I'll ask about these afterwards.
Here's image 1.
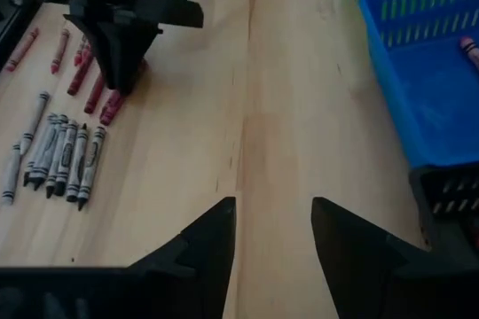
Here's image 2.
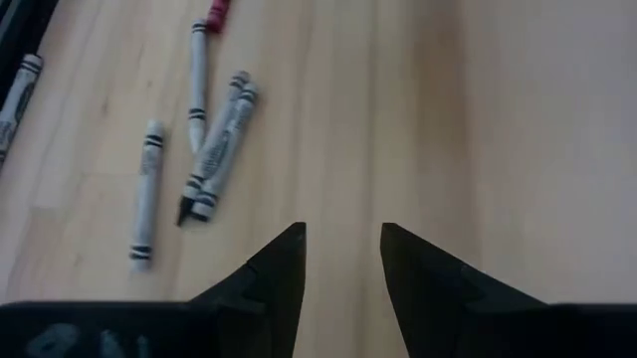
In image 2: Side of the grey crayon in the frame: left.
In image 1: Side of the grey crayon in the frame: left.
